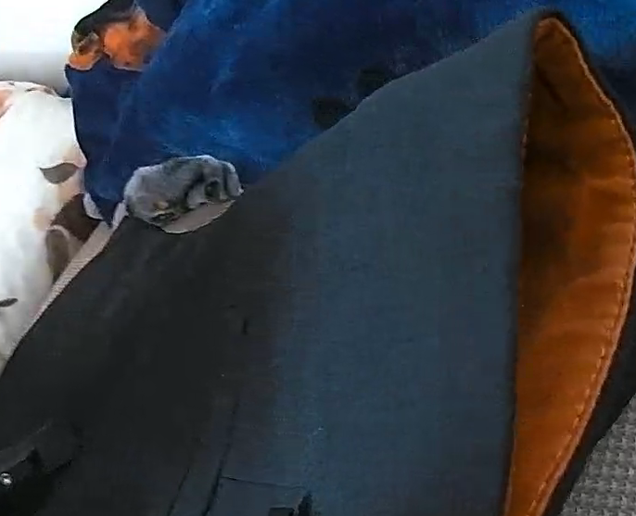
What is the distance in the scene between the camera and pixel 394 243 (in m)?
0.111

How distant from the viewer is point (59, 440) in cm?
19.5

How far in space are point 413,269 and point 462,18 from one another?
92 millimetres

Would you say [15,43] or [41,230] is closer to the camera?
[41,230]

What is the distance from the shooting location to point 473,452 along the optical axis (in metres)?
0.079

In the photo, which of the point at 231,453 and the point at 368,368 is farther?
the point at 231,453

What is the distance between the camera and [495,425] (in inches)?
3.03

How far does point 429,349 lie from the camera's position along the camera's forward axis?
0.308ft

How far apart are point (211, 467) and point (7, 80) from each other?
0.836 metres

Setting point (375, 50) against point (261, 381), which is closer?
point (261, 381)

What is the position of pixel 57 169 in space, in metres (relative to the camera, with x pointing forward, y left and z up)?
(0.559, 0.275, 0.105)

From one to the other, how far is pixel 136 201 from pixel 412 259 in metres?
0.248

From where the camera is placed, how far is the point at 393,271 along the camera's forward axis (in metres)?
0.109

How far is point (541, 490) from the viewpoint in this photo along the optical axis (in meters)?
0.073

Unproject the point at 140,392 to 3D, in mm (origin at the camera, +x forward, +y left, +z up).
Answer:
(193, 64, -46)

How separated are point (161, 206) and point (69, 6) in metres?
0.453

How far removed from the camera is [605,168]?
9.5cm

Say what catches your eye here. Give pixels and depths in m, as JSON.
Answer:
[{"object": "pants", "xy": [352, 312], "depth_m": 0.118}]
